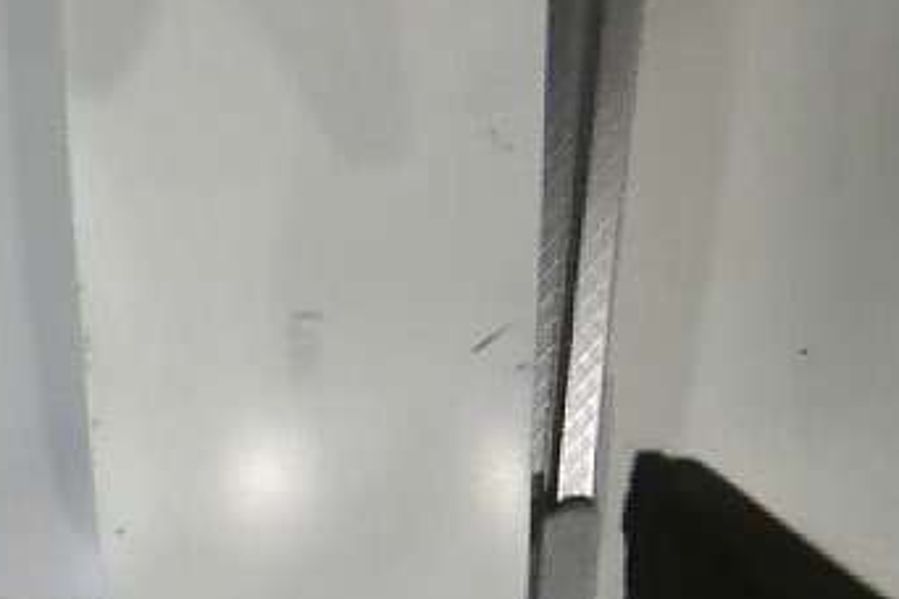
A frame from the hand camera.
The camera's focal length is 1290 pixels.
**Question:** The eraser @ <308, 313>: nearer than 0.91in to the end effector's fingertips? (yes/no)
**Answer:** no

